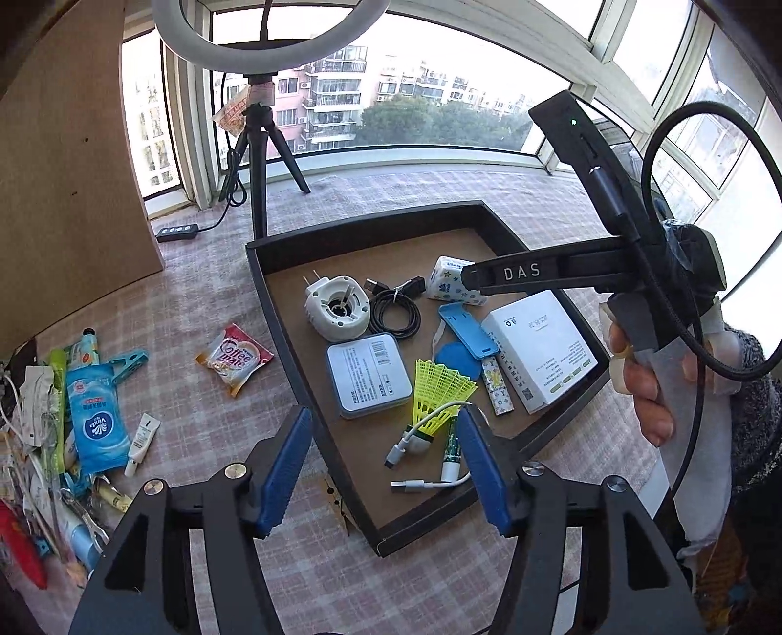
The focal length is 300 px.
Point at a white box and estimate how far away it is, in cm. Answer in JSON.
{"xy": [538, 352], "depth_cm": 28.8}
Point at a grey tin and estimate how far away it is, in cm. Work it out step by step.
Location: (369, 374)
Opposite edges: (333, 384), (403, 365)
Span in pixels = √((403 − 333)² + (384 − 365)²) = 73 px
Real span ≈ 6.4 cm
Distance from the camera = focal length × real span / span in pixels = 300 × 6.4 / 73 = 26.3 cm
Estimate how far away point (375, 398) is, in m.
0.244
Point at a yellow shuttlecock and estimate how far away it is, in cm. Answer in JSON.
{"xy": [437, 391], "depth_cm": 23.6}
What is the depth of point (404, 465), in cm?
24.1
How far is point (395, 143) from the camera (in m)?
0.498
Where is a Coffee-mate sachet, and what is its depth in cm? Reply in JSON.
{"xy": [234, 356], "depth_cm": 26.0}
